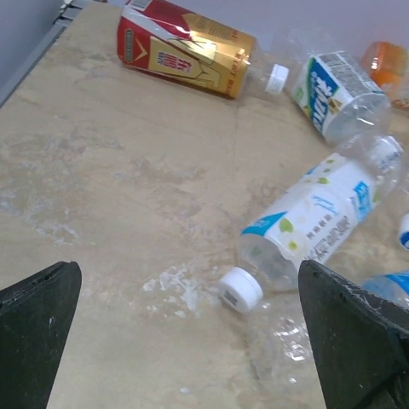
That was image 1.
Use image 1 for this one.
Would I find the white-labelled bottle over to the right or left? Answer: right
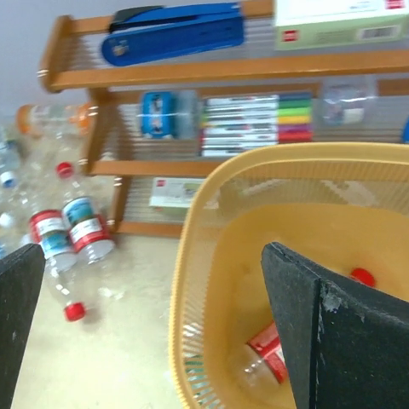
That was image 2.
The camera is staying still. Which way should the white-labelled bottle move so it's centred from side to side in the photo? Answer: right
